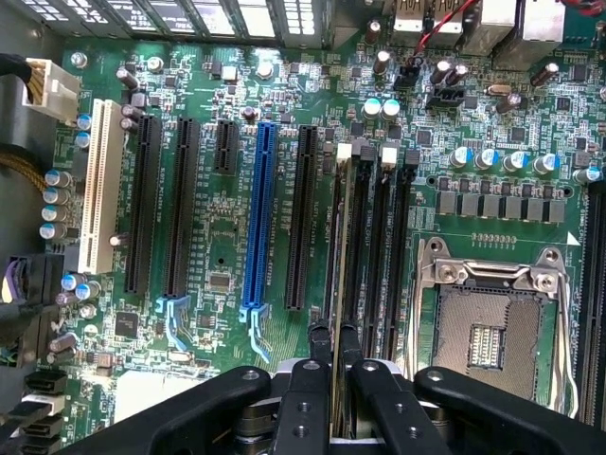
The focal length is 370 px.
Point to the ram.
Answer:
(340,245)

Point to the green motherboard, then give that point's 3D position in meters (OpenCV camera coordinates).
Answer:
[218,245], at (-0.043, 0.007, 0.193)

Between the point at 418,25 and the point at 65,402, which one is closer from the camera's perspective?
the point at 418,25

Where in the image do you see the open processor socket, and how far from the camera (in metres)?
(487, 326), 0.182 metres

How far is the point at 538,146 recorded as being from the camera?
18.4 centimetres

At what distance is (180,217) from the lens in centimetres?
18.8

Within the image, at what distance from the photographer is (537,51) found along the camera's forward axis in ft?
0.54

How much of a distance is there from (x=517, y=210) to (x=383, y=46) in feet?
0.34

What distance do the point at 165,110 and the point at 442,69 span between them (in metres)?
0.14

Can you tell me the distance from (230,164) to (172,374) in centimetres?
11.2

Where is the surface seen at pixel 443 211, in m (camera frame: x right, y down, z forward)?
(0.069, -0.010, 0.181)

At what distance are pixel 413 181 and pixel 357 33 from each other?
3.20 inches

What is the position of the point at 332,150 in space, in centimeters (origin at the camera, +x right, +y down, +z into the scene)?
(1.6, -4.1, 18.9)

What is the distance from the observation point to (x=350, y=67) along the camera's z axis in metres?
0.19

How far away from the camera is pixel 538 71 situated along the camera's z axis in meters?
0.18

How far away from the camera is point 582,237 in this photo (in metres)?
0.18

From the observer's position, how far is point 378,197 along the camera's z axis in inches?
7.24

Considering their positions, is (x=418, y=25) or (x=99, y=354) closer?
(x=418, y=25)

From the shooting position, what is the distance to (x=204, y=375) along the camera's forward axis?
0.628 ft
